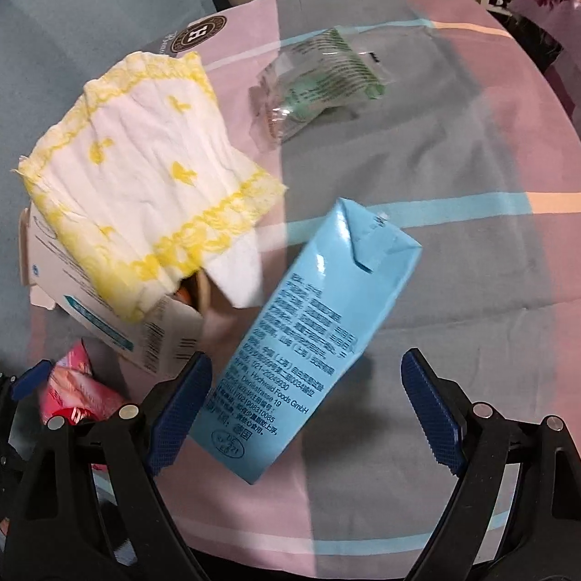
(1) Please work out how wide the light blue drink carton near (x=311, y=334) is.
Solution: 3.8 cm
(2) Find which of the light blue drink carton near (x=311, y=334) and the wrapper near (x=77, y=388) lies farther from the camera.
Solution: the wrapper
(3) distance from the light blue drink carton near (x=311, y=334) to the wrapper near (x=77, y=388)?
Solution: 18.9 cm
